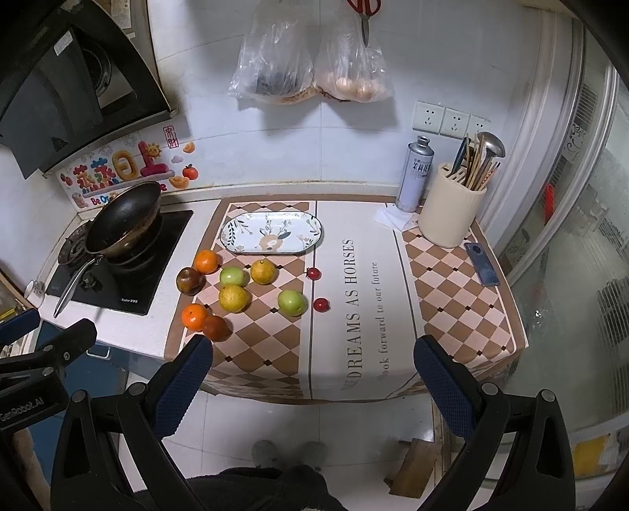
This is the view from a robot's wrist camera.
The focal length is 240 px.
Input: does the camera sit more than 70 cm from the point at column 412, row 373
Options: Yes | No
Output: No
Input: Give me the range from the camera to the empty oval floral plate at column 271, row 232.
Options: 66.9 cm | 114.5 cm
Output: 66.9 cm
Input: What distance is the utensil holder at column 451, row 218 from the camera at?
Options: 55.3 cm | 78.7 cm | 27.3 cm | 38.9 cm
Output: 55.3 cm
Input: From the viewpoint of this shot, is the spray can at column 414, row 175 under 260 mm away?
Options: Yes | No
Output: No
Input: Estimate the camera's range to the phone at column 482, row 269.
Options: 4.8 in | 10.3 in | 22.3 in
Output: 22.3 in
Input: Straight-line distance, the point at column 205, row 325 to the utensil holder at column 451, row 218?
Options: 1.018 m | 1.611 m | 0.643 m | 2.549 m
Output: 0.643 m
